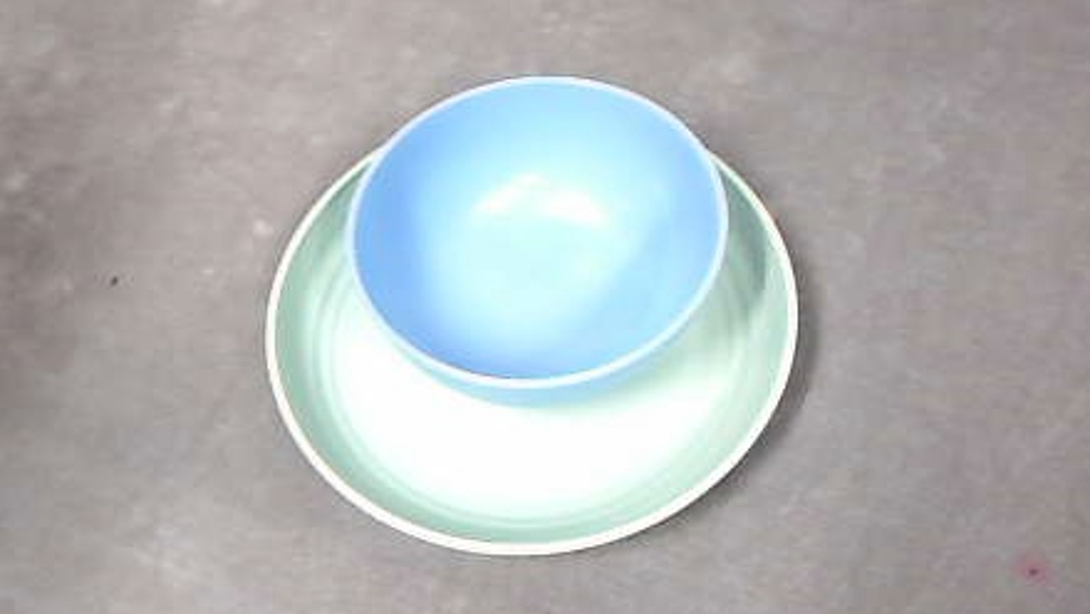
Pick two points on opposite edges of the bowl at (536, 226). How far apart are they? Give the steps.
True size ≈ 13.2 cm
Edge pixels: (415, 354), (660, 109)
Apparent size = √((660 − 415)² + (354 − 109)²) = 346 px
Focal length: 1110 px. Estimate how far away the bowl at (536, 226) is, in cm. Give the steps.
Depth = focal length × true size ÷ apparent size = 1110 × 13.2 ÷ 346 = 42.3 cm
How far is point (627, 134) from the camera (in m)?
0.443
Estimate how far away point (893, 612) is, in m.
0.383
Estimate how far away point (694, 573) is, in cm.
39.8
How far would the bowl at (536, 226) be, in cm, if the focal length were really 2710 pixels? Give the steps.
Depth = focal length × true size ÷ apparent size = 2710 × 13.2 ÷ 346 = 103.4 cm
